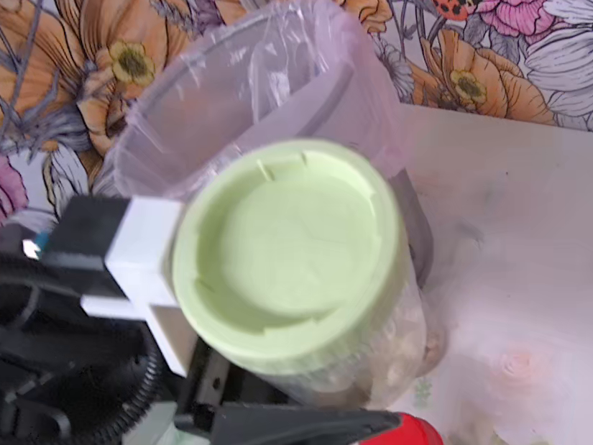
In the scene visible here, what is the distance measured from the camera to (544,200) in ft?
1.822

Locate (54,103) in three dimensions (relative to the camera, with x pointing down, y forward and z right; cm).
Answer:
(-14.1, 74.6, -29.5)

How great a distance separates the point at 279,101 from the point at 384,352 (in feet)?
1.445

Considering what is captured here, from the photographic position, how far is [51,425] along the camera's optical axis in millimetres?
294

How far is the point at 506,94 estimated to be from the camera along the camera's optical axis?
0.661 meters

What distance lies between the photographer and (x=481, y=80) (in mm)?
680

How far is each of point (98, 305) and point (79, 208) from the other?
4.0 centimetres

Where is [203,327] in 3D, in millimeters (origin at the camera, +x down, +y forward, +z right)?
(31, 160, -26)

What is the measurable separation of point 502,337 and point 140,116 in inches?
17.29

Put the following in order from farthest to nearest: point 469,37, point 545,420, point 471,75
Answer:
point 471,75 > point 469,37 > point 545,420

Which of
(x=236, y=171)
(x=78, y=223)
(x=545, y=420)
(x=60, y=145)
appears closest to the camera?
(x=236, y=171)

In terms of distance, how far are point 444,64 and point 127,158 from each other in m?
0.448

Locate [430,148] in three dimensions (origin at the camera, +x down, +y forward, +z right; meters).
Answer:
(-0.105, 0.715, 0.207)

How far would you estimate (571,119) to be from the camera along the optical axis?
1.984ft

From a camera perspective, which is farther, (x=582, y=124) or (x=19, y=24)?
(x=19, y=24)

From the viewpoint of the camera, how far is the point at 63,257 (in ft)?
0.695

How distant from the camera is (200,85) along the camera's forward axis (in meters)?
0.588

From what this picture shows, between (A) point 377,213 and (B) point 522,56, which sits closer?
(A) point 377,213

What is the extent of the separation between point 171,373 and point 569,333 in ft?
1.270

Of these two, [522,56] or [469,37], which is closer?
[522,56]

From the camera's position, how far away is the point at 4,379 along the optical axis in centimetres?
27.9

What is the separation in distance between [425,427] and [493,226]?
0.298 meters

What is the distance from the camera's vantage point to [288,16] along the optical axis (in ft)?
1.769
